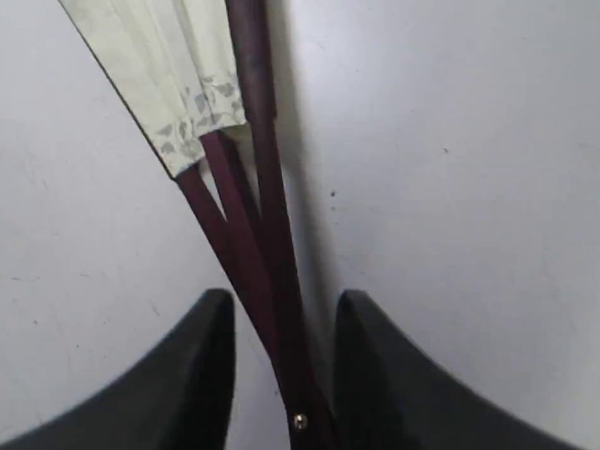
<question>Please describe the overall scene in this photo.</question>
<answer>A partly open folding fan with dark reddish-brown ribs and a pale, patterned leaf lies on a light, speckled surface. The ribs converge towards a small metal pivot near the bottom of the view. Two dark, blurred gripper fingers extend into the frame from the lower edge, on either side of the ribs.</answer>
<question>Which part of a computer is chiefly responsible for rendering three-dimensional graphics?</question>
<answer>The graphics processing unit (GPU).</answer>
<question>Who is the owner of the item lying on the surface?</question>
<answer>The photo does not reveal this.</answer>
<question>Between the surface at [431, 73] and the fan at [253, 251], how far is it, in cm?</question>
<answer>10 cm</answer>
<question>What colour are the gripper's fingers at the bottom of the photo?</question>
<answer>Black.</answer>
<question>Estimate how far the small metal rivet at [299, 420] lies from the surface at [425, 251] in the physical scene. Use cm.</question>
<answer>8 cm</answer>
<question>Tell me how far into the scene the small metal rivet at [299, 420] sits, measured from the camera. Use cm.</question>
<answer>20 cm</answer>
